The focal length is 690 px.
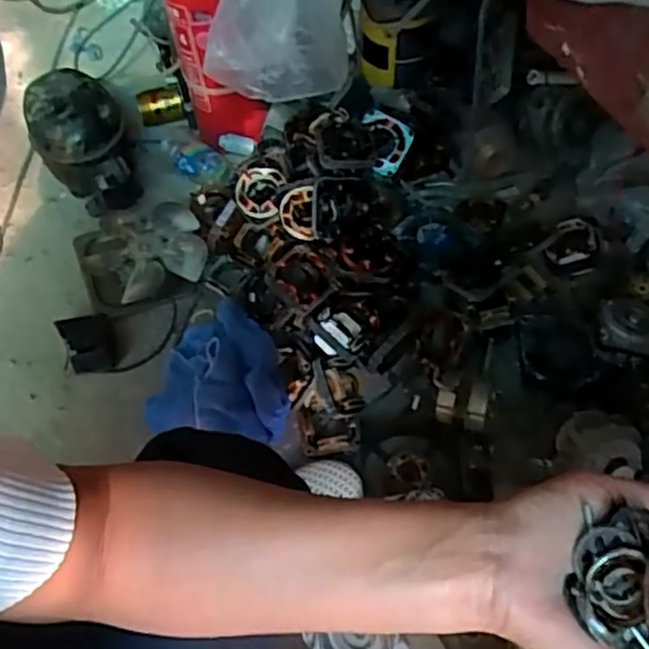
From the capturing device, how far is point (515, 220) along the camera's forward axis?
1.13 metres

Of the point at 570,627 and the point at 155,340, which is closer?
the point at 570,627

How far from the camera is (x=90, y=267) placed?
3.387 feet

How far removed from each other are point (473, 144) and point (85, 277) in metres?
0.66

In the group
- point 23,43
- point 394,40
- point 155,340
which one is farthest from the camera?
point 23,43

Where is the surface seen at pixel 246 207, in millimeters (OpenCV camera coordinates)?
(-116, -174, 1011)

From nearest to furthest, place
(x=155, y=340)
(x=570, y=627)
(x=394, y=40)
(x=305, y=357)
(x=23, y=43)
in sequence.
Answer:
(x=570, y=627) < (x=305, y=357) < (x=155, y=340) < (x=394, y=40) < (x=23, y=43)

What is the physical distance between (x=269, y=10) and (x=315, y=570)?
0.50 m

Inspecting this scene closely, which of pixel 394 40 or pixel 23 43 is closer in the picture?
pixel 394 40

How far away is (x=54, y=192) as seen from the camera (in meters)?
1.17

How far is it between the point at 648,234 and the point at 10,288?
3.300 ft

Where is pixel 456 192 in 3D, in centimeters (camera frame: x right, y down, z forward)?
(21.6, -21.8, 112.8)

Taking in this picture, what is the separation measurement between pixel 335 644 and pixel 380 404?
309 mm

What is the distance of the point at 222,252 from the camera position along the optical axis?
3.468 feet

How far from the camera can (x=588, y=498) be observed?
0.35m

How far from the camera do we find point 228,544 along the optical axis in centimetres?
35.6

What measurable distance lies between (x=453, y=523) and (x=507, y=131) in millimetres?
943

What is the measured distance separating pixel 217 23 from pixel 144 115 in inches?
26.48

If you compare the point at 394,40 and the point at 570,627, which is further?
the point at 394,40

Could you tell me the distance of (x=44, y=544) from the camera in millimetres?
316

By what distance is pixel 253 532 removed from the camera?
0.36m

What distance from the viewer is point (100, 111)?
3.534 feet

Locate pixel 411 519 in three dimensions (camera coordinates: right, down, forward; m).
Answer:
(0.043, 0.097, 0.349)
